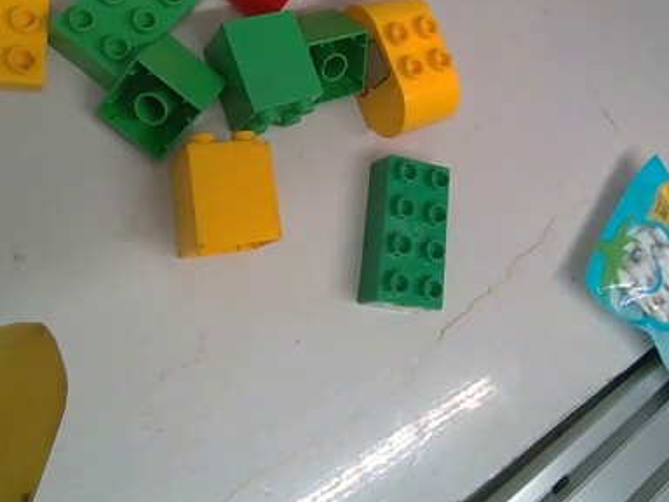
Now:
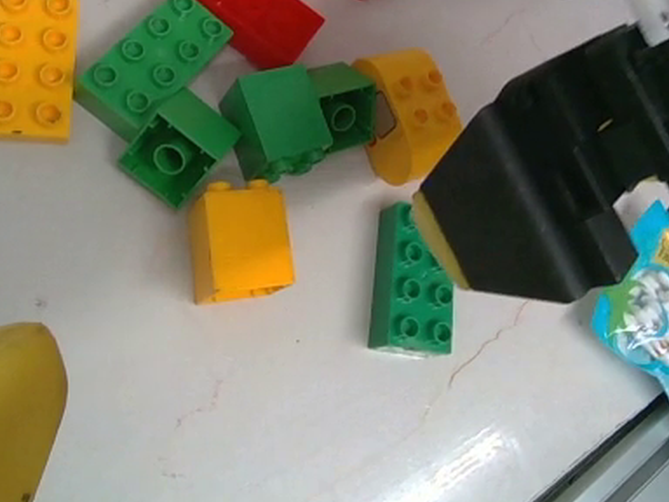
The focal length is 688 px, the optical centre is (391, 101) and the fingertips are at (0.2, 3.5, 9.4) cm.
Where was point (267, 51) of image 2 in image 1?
out of view
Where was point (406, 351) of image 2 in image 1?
[396, 306]
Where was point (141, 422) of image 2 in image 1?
[124, 378]
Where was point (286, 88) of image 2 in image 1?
[274, 35]
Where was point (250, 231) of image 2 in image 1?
[235, 184]
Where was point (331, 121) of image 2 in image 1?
[322, 70]
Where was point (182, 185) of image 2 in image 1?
[164, 136]
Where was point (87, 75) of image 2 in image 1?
[63, 19]
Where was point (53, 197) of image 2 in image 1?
[28, 148]
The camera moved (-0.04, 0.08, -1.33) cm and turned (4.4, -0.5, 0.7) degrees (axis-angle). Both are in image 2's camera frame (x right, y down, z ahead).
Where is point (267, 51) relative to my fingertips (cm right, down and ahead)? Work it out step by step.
In image 1: out of view, so can't triangulate
Depth ~ 31.0 cm
Right of the camera = (x - centre x) * depth / focal length = (267 - 391) * 31.0 / 688 = -5.6 cm
Down from the camera = (y - centre y) * depth / focal length = (51 - 101) * 31.0 / 688 = -2.3 cm
From the fingertips = (right, down, depth) - fingertips = (-5.6, -2.3, 31.0) - (0.2, 3.5, 9.4) = (-5.8, -5.8, 21.6) cm
Between the fingers? no
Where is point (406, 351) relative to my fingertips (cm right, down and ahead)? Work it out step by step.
In image 1: (396, 306)
Lens distortion: small
With the camera's turn undone = (396, 306) rotated by (-4.4, 0.5, -0.7) degrees = (405, 365)
Disparity in y = 365 - 351 = 14 px
Pixels from centre = 365 - 101 = 264 px
Depth = (focal length * move down - pixels from centre * move ahead) / disparity = (688 * 0.08 - 264 * (-1.33)) / 14 = (55.04 - (-351.12)) / 14 = 406.16 / 14 = 29.0 cm
Right of the camera = (x - centre x) * depth / focal length = (406 - 391) * 29.0 / 688 = 0.6 cm
Down from the camera = (y - centre y) * depth / focal length = (351 - 101) * 29.0 / 688 = 10.5 cm
From the fingertips = (right, down, depth) - fingertips = (0.6, 10.5, 29.0) - (0.2, 3.5, 9.4) = (0.4, 7.0, 19.6) cm
Between the fingers? no
